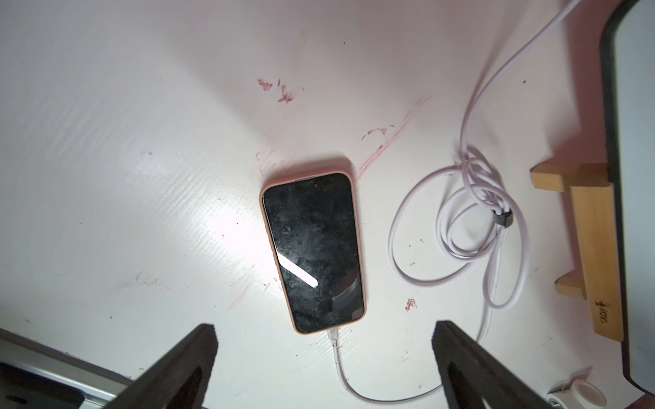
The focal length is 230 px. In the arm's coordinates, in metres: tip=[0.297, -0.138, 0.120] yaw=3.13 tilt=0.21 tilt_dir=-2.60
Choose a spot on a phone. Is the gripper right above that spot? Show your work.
Phone: pixel (308, 205)
Where the gripper would land: (303, 224)
Gap right in the image ≈ 0.005 m
Gap up in the image ≈ 0.015 m
Image right, in the arm's axes = (cos(yaw), sin(yaw)) = (cos(3.13), sin(3.13)) = (-1.000, 0.012)
Image up, in the arm's axes = (-sin(yaw), cos(yaw)) = (-0.012, -1.000)
Move = gap right · image right + gap up · image up = 0.005 · (-1.000, 0.012) + 0.015 · (-0.012, -1.000) = (-0.005, -0.015) m
Target = tip + move = (0.297, -0.138) + (-0.005, -0.015) = (0.292, -0.153) m
Length of the move = √((-0.005)² + (-0.015)²) = 0.016 m
Lined up (within 0.02 m)? 0.016 < 0.02, so yes
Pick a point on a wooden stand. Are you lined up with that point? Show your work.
Wooden stand: pixel (583, 181)
Where the gripper would land: (303, 224)
Gap right in the image ≈ 0.208 m
Gap up in the image ≈ 0.033 m
Image right, in the arm's axes = (cos(yaw), sin(yaw)) = (cos(3.13), sin(3.13)) = (-1.000, 0.012)
Image up, in the arm's axes = (-sin(yaw), cos(yaw)) = (-0.012, -1.000)
Move = gap right · image right + gap up · image up = 0.208 · (-1.000, 0.012) + 0.033 · (-0.012, -1.000) = (-0.208, -0.031) m
Target = tip + move = (0.297, -0.138) + (-0.208, -0.031) = (0.089, -0.169) m
Length of the move = √((-0.208)² + (-0.031)²) = 0.210 m
Lined up (within 0.02 m)? 0.210 ≥ 0.02, so no
